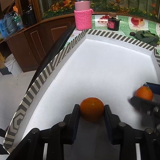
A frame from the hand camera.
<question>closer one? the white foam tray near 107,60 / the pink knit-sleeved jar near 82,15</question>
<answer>the white foam tray</answer>
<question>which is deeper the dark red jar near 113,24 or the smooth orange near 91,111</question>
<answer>the dark red jar</answer>
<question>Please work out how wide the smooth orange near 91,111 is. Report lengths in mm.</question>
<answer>29 millimetres</answer>
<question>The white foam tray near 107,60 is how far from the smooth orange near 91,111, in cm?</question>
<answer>14.9 centimetres</answer>
